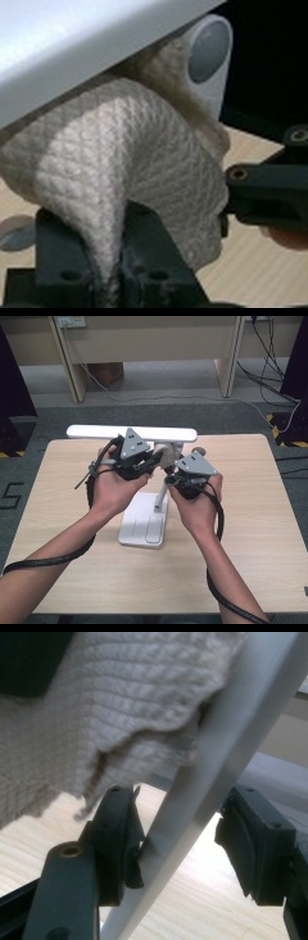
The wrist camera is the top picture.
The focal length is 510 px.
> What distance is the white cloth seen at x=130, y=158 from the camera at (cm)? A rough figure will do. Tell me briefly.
The range from the camera to the white cloth seen at x=130, y=158 is 9 cm.
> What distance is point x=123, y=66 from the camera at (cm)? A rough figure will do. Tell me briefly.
The range from the camera to point x=123, y=66 is 10 cm.
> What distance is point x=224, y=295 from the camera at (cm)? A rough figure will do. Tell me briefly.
The range from the camera to point x=224, y=295 is 41 cm.
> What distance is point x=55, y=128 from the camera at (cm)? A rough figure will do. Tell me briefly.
The range from the camera to point x=55, y=128 is 8 cm.
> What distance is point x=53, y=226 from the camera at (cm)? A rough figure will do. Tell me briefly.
The range from the camera to point x=53, y=226 is 9 cm.
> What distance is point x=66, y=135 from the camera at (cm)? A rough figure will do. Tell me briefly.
The range from the camera to point x=66, y=135 is 8 cm.
